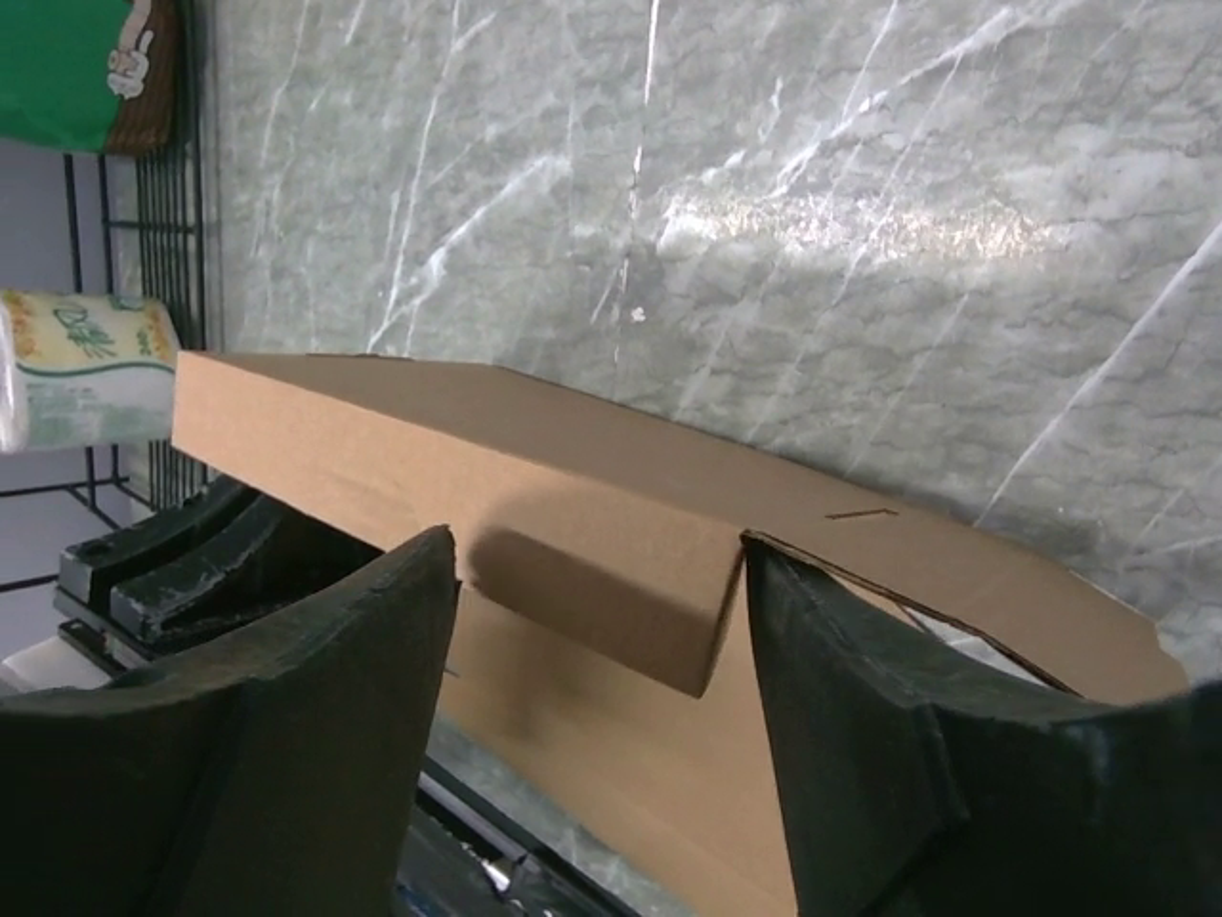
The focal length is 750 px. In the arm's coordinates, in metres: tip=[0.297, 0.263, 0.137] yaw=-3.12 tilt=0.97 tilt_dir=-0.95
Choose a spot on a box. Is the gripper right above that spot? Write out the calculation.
Box: pixel (600, 516)
Where the gripper would land: (598, 548)
Offset right in the picture ≈ 0.002 m
Offset up in the picture ≈ 0.007 m
Picture right, in the arm's axes = (cos(yaw), sin(yaw)) = (cos(-3.12), sin(-3.12)) = (-1.000, -0.022)
Picture up, in the arm's axes = (-sin(yaw), cos(yaw)) = (0.022, -1.000)
Move = offset right × picture right + offset up × picture up = 0.002 × (-1.000, -0.022) + 0.007 × (0.022, -1.000) = (-0.002, -0.007) m
New position = tip + move = (0.297, 0.263) + (-0.002, -0.007) = (0.295, 0.256) m
Distance to move = √((-0.002)² + (-0.007)²) = 0.007 m
Lined up (within 0.02 m)? 0.007 < 0.02, so yes
